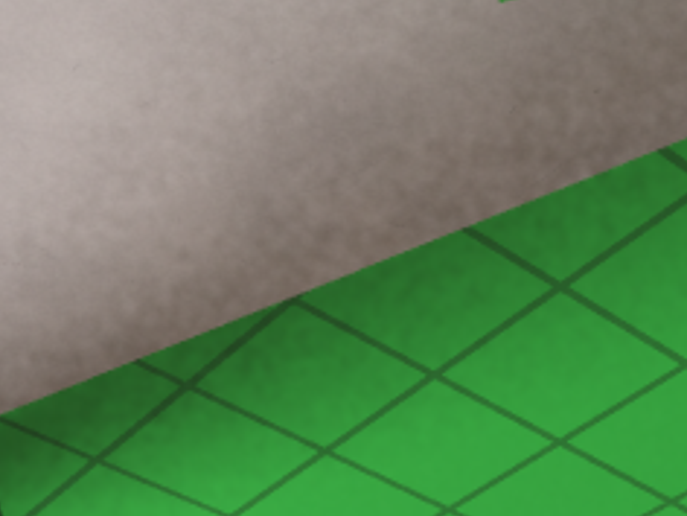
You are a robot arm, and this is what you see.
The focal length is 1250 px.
camera-to-spot at (190, 421) minus camera-to-spot at (33, 237)? I need it in cm. No need to be exact.
Answer:
~4 centimeters
Does the gap between the lens and the spot at (426, 266) exceed 20 centimeters? Write 1 for yes and 0 for no.
Answer:
1
I need the actual distance from the spot at (202, 231) to the spot at (426, 266), not the on-screen one. I need it in cm. No need to be exact.
Answer:
~4 centimeters
